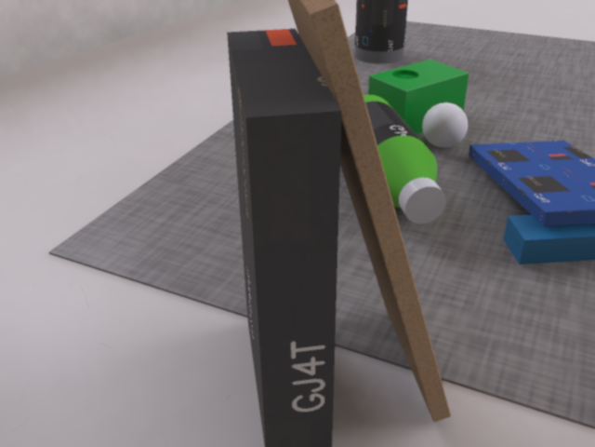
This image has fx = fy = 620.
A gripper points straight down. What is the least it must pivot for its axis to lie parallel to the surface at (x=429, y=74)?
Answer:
90°
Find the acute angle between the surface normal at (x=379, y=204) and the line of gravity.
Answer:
90°
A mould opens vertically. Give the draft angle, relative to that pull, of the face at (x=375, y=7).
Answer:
0°
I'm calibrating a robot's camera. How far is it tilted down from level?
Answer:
33°
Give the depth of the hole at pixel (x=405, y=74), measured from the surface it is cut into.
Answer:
0.2 inches
